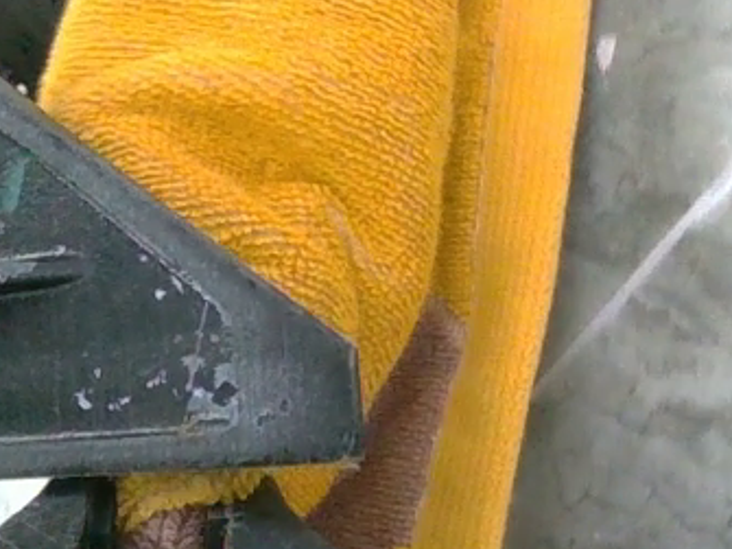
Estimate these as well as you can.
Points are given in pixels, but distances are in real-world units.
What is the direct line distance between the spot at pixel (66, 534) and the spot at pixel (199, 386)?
That's roughly 2.2 cm.
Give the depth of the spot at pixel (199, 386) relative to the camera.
It's roughly 10.4 cm from the lens.
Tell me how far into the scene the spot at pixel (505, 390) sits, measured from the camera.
It's about 16.2 cm away.
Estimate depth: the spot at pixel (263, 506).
It's about 10.2 cm away.
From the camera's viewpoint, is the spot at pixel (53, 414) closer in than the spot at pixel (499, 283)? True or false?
True.
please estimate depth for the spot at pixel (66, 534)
9.0 cm.
